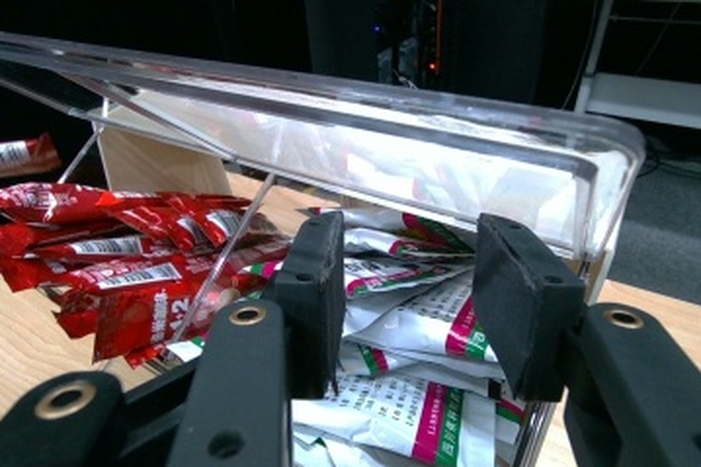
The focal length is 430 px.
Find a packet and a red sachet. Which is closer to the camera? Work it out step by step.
Packet: at (24, 157), depth ~ 21.5 cm
Red sachet: at (36, 202), depth ~ 18.7 cm
Comparison: 18.7 < 21.5
Closer to the camera: red sachet
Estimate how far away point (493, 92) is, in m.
1.636
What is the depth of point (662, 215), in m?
1.519
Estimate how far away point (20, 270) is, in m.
0.185
